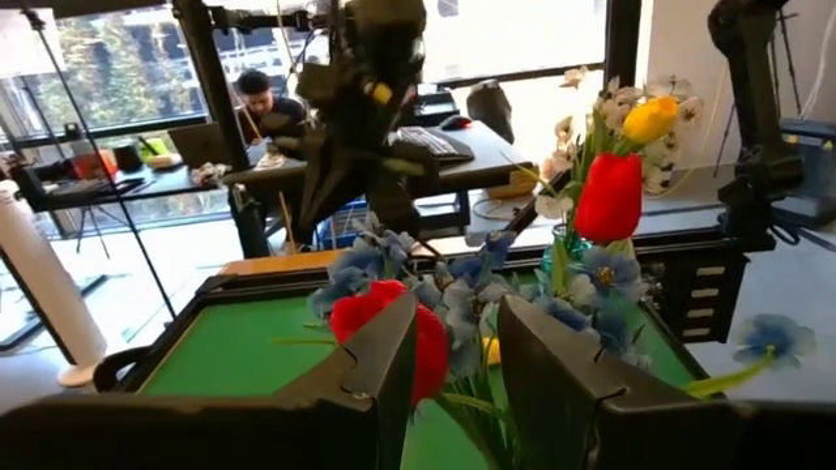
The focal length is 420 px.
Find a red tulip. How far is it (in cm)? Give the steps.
Location: (608, 210)
Endpoints: (608, 153), (608, 243)
Size in pixels = 243 - 153 = 90 px
True size ≈ 4.9 cm
Depth = focal length × true size / size in pixels = 420 × 4.9 / 90 = 22.9 cm
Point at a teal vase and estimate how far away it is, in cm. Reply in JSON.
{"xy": [579, 246], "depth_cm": 24.1}
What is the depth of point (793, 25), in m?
2.897
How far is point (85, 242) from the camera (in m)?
3.767
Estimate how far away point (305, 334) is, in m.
0.675
